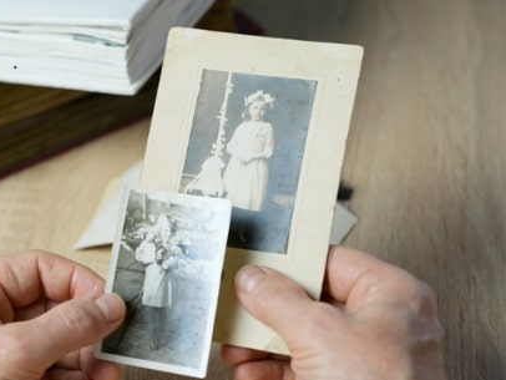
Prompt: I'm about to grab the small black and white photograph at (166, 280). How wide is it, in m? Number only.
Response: 0.056

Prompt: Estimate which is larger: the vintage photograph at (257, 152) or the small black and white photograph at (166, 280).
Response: vintage photograph

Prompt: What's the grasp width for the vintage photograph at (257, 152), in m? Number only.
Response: 0.104

